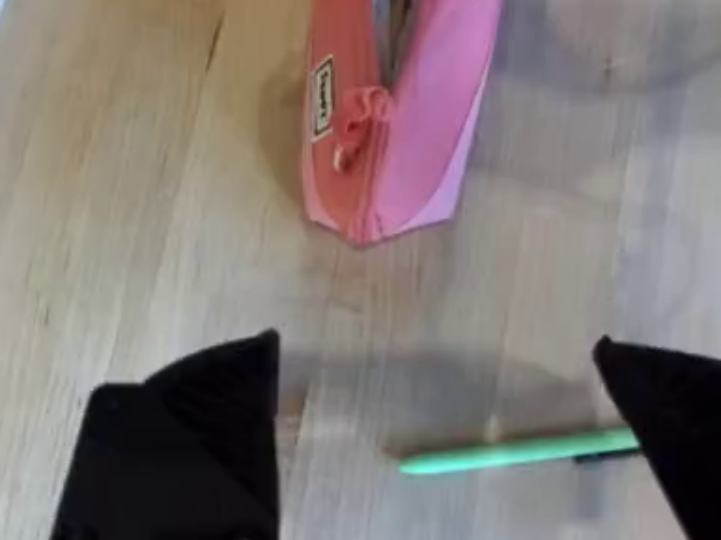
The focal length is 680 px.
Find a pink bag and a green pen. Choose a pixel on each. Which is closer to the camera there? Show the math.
Pink bag: at (389, 120), depth ≈ 28.6 cm
Green pen: at (609, 440), depth ≈ 32.6 cm
Compare the depths: 28.6 < 32.6
Closer: pink bag
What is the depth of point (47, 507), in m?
0.354
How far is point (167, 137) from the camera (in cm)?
37.7
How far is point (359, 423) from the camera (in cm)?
34.5
